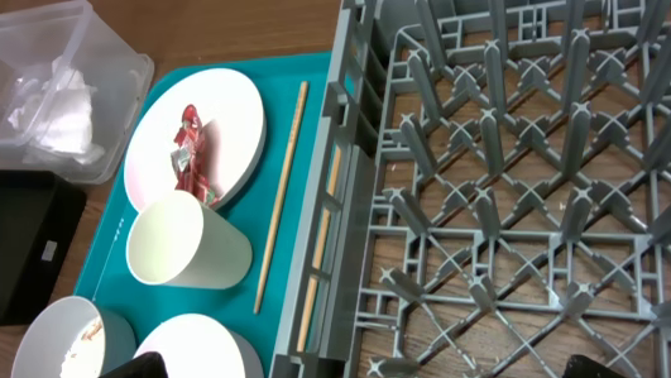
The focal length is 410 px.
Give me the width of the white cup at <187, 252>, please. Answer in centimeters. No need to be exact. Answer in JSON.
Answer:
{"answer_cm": 10}
